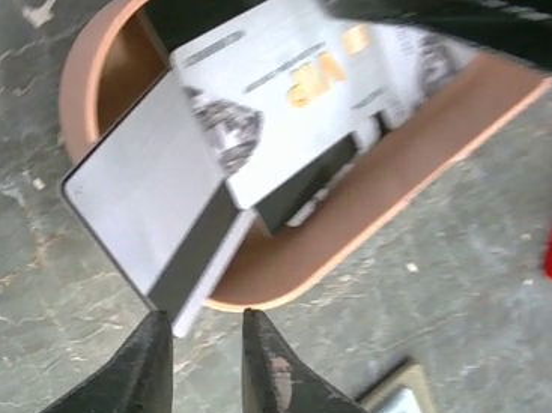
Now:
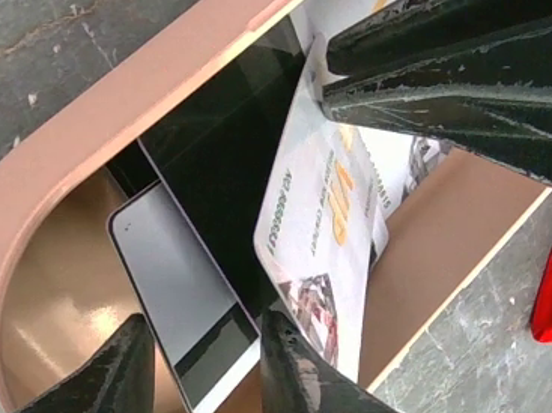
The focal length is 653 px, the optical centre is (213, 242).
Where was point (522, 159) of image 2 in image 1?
[494, 24]
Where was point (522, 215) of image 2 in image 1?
[514, 111]
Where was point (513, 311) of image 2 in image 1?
[528, 247]
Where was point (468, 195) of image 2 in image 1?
[473, 105]
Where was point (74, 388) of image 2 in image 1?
on the gripper
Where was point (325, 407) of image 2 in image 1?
on the gripper
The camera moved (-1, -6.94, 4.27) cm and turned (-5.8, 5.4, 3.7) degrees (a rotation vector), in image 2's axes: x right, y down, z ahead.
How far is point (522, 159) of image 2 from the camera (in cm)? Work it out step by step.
In image 1: (494, 24)
Lens distortion: small
Without the rotation = (494, 24) rotated by (5.8, -5.4, -3.7) degrees = (417, -59)
Shift in y = -59 - 159 = -218 px
Pixels from centre = -59 - 242 = -301 px
Depth = (focal length * move down - pixels from centre * move ahead) / shift = (653 * (-6.94) - (-301) * 4.27) / (-218) = (-4531.82 - (-1285.27)) / (-218) = -3246.55 / (-218) = 14.9 cm
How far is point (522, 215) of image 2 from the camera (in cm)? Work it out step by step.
In image 1: (514, 111)
Lens distortion: small
Without the rotation = (514, 111) rotated by (5.8, -5.4, -3.7) degrees = (438, 30)
Shift in y = 30 - 215 = -185 px
Pixels from centre = 30 - 242 = -212 px
Depth = (focal length * move down - pixels from centre * move ahead) / shift = (653 * (-6.94) - (-212) * 4.27) / (-185) = (-4531.82 - (-905.24)) / (-185) = -3626.58 / (-185) = 19.6 cm
